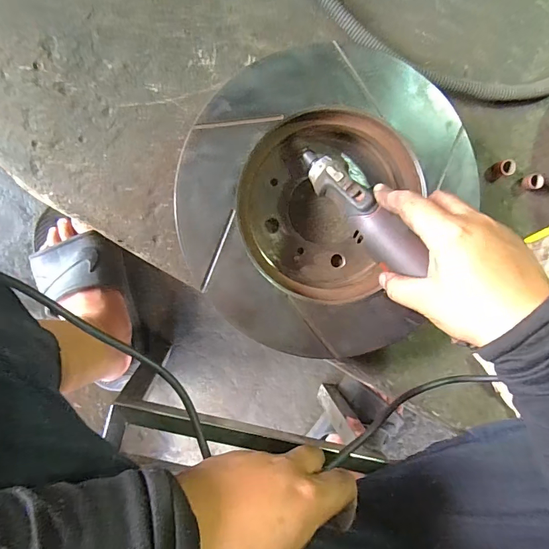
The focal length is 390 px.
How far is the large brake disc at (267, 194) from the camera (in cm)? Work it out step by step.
Opposite edges: (328, 42), (326, 358)
Actual size ≈ 27.7 cm
Size in the image = √((328 − 326)² + (358 − 42)²) = 316 px
Distance = focal length × actual size / size in the image = 390 × 27.7 / 316 = 34.2 cm
